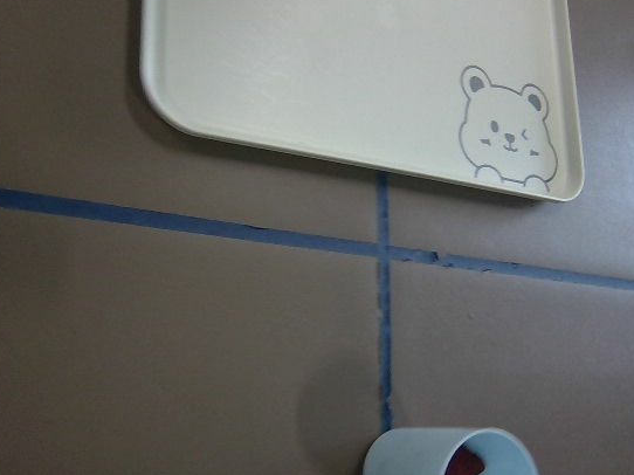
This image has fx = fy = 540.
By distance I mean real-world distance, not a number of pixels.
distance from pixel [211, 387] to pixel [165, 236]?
roughly 9.2 cm
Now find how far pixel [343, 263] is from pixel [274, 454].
Around 13.0 cm.
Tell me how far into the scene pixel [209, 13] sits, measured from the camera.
Its depth is about 35.5 cm.
